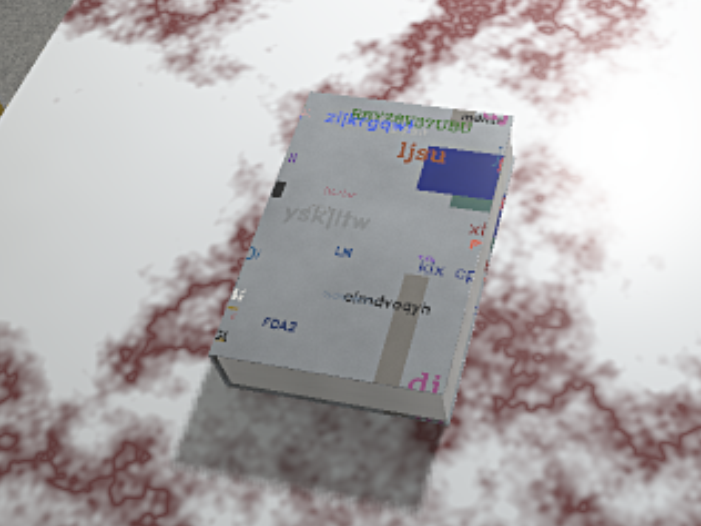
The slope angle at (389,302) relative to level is 0 deg.
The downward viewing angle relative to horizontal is 55 deg.
